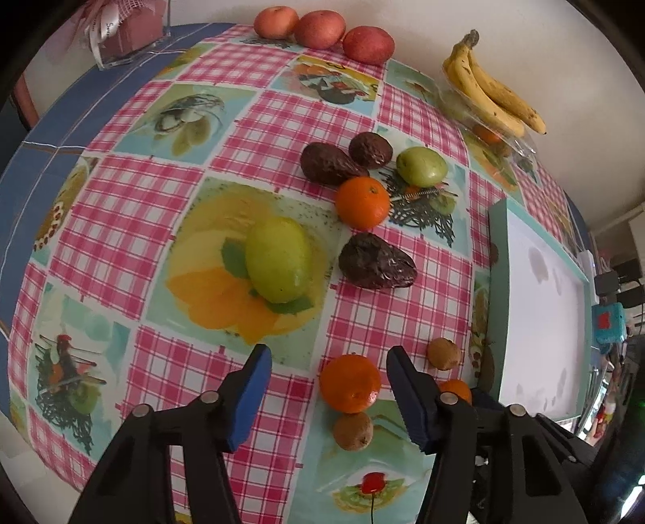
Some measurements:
The wrinkled dark fruit at pixel 373,264 is how far from the camera? Use a full sentence. The camera depth at the wrinkled dark fruit at pixel 373,264 is 13.3 cm.
Does the green fruit at pixel 278,250 surpass 6.4 cm in width? Return a boolean. False
How wide should I open the fingers to get around the wrinkled dark fruit at pixel 373,264? Use a full sentence. A gripper closing on the wrinkled dark fruit at pixel 373,264 needs an opening of about 2.9 cm.
What's the 3D distance the wrinkled dark fruit at pixel 373,264 to the green fruit at pixel 278,250? Use a full sentence. The wrinkled dark fruit at pixel 373,264 and the green fruit at pixel 278,250 sit about 5.1 cm from each other.
